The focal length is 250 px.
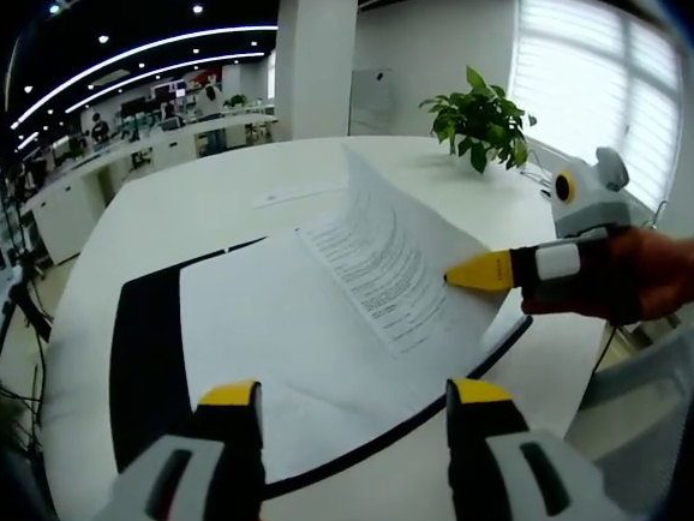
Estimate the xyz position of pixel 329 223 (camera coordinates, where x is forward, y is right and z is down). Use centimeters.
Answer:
(39.9, -2.8, -5.8)

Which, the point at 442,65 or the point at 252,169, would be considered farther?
the point at 442,65

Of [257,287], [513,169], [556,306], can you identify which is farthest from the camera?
[513,169]

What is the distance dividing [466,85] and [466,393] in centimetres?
283.6

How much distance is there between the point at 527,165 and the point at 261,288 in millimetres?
1710

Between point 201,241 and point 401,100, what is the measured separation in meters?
3.081

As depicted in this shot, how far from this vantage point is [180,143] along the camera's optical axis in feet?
5.401

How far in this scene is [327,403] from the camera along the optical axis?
7.06 inches

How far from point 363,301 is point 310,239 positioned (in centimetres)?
13.8

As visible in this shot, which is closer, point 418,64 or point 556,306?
point 556,306

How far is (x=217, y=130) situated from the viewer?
11.816 feet

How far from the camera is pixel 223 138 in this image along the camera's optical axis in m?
3.870

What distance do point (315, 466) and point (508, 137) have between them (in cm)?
87.3

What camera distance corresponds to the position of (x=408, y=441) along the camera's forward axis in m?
0.159

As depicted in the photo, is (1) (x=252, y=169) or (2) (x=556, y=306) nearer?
(2) (x=556, y=306)

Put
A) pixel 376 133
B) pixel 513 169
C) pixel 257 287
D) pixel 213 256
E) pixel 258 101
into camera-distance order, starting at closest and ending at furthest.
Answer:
pixel 257 287 → pixel 213 256 → pixel 513 169 → pixel 376 133 → pixel 258 101

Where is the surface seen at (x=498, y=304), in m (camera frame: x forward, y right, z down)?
(0.167, 0.117, 0.033)

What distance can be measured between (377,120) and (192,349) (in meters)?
3.477

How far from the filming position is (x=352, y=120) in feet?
11.063

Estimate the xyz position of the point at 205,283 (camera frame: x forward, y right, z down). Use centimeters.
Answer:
(28.6, -18.0, 2.9)

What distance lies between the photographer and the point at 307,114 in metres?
2.494

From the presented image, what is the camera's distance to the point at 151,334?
217 mm

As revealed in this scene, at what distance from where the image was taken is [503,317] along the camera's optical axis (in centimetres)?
25.2
